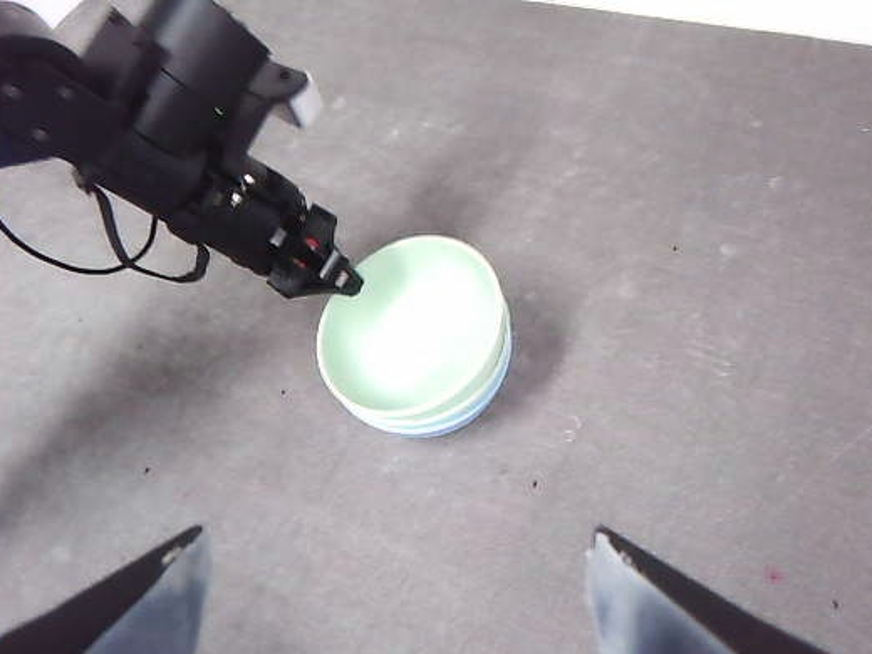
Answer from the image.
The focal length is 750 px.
end effector tip to the stacked bowls at (418, 341) distance: 43.8 centimetres
